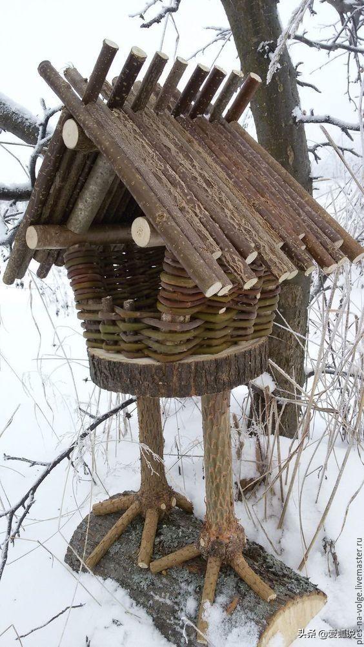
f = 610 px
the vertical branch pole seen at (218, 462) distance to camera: 823 millimetres
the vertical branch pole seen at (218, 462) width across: 35 millimetres
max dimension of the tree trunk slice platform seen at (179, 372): 202 millimetres
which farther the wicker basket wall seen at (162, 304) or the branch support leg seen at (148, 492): the branch support leg
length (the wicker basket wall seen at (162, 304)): 240 millimetres
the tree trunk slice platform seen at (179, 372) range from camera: 690 millimetres
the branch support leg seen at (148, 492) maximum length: 258 millimetres
